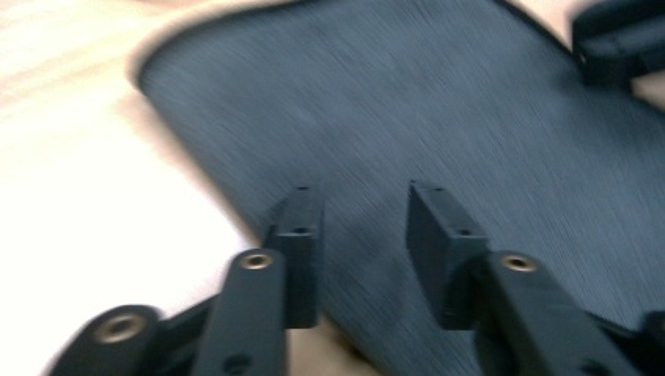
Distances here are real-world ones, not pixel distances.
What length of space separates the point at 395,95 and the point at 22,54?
163 millimetres

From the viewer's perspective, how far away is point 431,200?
87 mm

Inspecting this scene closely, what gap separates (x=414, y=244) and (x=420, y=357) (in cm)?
2.9

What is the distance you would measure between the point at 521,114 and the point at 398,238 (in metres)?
0.106

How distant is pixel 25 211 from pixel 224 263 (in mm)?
70

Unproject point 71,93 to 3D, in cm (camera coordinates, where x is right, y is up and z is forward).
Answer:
(-10.9, 3.9, 14.2)

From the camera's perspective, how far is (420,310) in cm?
9.3

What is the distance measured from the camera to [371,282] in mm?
94

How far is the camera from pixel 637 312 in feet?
0.366

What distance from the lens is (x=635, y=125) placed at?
0.173 metres

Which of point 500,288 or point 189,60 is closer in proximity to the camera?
point 500,288

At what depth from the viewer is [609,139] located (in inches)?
6.54

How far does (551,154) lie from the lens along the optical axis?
0.155m

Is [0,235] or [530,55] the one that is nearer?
[0,235]

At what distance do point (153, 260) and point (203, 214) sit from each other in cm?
2.2

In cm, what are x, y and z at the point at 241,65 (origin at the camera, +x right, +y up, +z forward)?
(-3.6, 4.9, 13.6)

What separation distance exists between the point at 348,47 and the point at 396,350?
0.128 metres

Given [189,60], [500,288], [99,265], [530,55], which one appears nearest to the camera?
[500,288]

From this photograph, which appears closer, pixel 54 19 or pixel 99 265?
pixel 99 265

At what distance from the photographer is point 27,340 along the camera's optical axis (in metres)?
0.099

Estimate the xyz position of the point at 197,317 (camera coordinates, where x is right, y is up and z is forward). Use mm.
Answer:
(-25, -24, 63)

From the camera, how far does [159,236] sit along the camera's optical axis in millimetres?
118

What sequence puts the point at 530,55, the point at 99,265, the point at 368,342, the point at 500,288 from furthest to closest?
1. the point at 530,55
2. the point at 99,265
3. the point at 368,342
4. the point at 500,288
